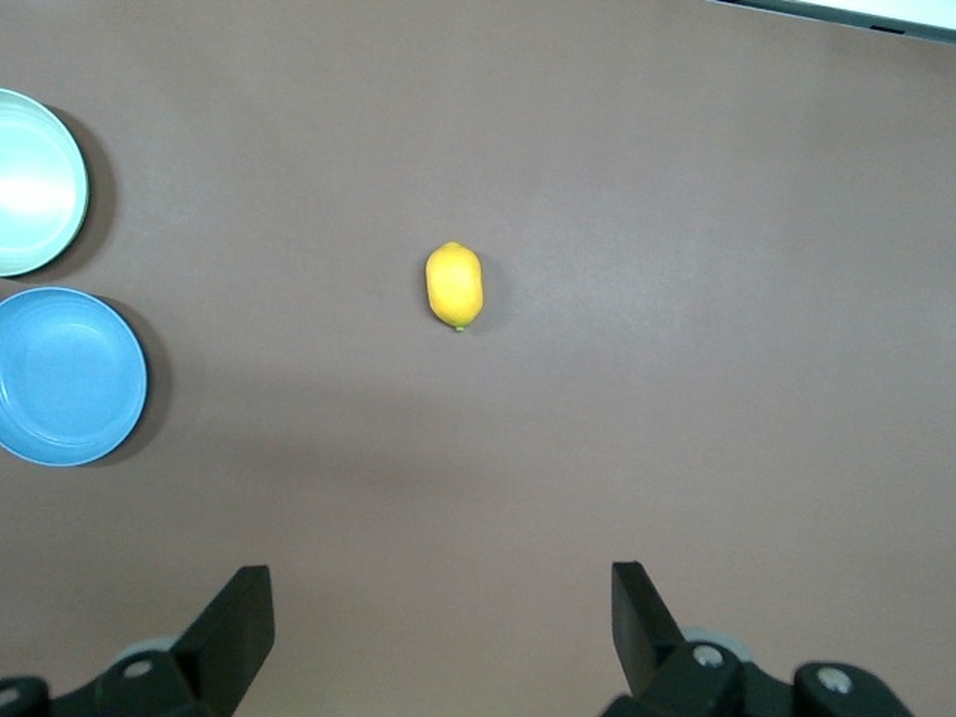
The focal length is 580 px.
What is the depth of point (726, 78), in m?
0.620
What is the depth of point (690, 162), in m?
0.626
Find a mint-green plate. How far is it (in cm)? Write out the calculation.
Position in the image: (45, 185)
Edge pixels: (44, 106), (44, 263)
Span in pixels = 263 − 106 = 157 px
Physical span ≈ 16.4 cm
Distance = focal length × physical span / span in pixels = 580 × 16.4 / 157 = 60.6 cm
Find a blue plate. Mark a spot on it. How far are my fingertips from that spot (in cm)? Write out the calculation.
Where the fingertips would meet: at (443, 571), depth ≈ 16.4 cm
Blue plate: at (70, 357), depth ≈ 64.3 cm
Forward = object depth − fingertip depth = 64.3 − 16.4 = 47.9 cm
Right of the fingertips ≈ -45.1 cm
Down from the fingertips ≈ -6.3 cm
Total distance = √(forward² + right² + down²) = √(47.9² + (-45.1)² + (-6.3)²) = 66.1 cm
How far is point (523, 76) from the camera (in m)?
0.623
